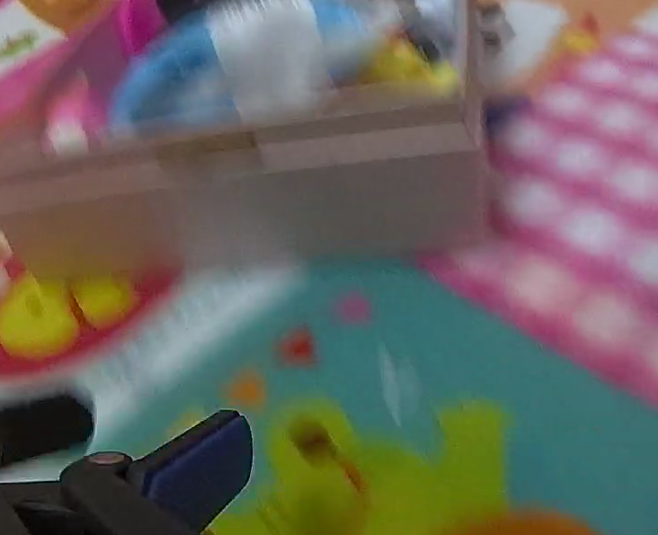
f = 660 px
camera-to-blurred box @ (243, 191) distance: 9.0 inches
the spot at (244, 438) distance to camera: 5.1 inches
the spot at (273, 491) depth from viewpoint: 7.4 inches
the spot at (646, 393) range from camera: 6.8 inches
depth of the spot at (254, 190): 9.0 inches
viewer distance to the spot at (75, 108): 10.5 inches
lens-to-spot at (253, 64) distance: 8.7 inches
